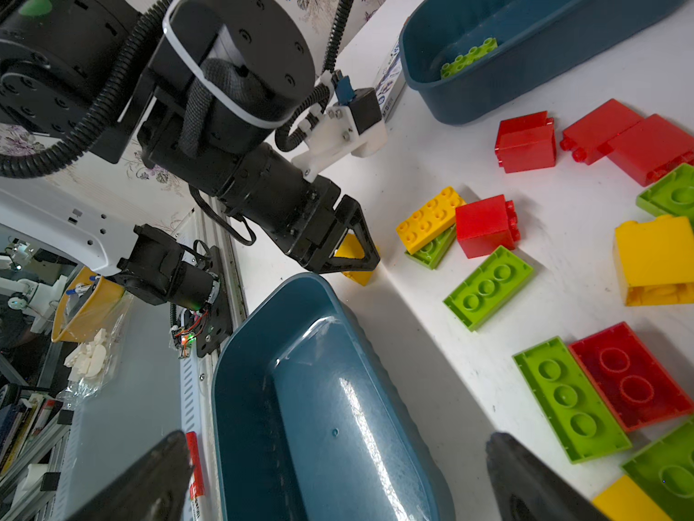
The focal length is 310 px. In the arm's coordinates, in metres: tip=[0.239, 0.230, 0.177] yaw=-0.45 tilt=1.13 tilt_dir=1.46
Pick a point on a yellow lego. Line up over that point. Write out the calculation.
Yellow lego: at (659, 264)
Spot straight below the gripper: (474, 462)
Gap right in the image ≈ 0.130 m
Gap up in the image ≈ 0.086 m
Image right, in the arm's axes = (cos(yaw), sin(yaw)) = (cos(-0.45), sin(-0.45)) = (0.900, -0.435)
Image up, in the arm's axes = (-sin(yaw), cos(yaw)) = (0.435, 0.900)
Move = gap right × image right + gap up × image up = 0.130 × (0.900, -0.435) + 0.086 × (0.435, 0.900) = (0.154, 0.021) m
Goal = tip + move = (0.239, 0.230) + (0.154, 0.021) = (0.393, 0.251) m
Distance to move = √(0.154² + 0.021²) = 0.155 m
Already lined up (within 0.02 m)? 0.155 ≥ 0.02, so no
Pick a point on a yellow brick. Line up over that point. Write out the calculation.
Yellow brick: at (626, 504)
Spot straight below the gripper: (474, 462)
Gap right in the image ≈ 0.074 m
Gap up in the image ≈ -0.019 m
Image right, in the arm's axes = (cos(yaw), sin(yaw)) = (cos(-0.45), sin(-0.45)) = (0.900, -0.435)
Image up, in the arm's axes = (-sin(yaw), cos(yaw)) = (0.435, 0.900)
Move = gap right × image right + gap up × image up = 0.074 × (0.900, -0.435) + (-0.019) × (0.435, 0.900) = (0.058, -0.049) m
Goal = tip + move = (0.239, 0.230) + (0.058, -0.049) = (0.297, 0.181) m
Distance to move = √(0.058² + (-0.049)²) = 0.076 m
Already lined up (within 0.02 m)? 0.076 ≥ 0.02, so no
